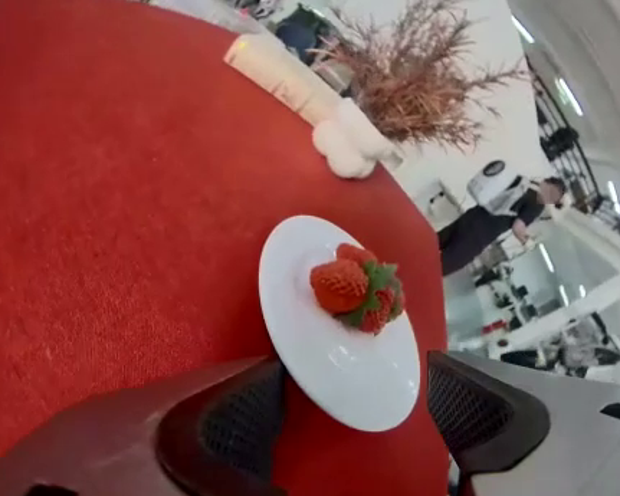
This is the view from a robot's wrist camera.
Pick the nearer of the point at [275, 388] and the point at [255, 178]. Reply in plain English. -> It looks like the point at [275, 388] is nearer.
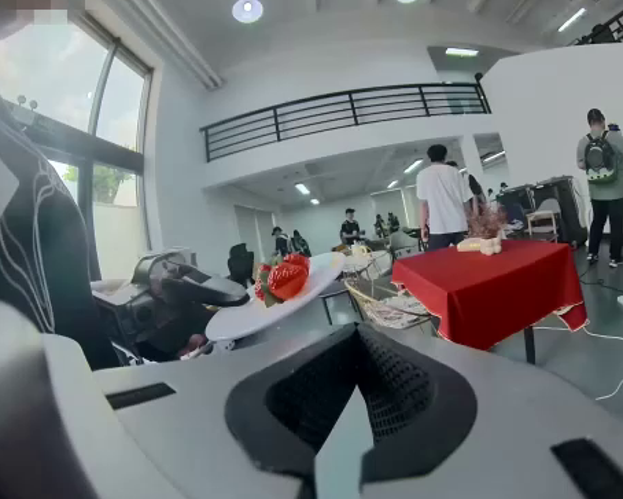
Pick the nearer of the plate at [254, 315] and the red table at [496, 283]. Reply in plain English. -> It looks like the plate is nearer.
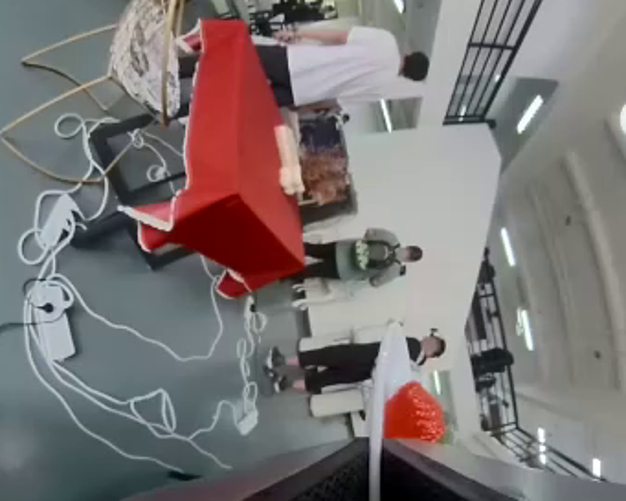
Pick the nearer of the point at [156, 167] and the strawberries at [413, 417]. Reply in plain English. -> It looks like the strawberries at [413, 417] is nearer.
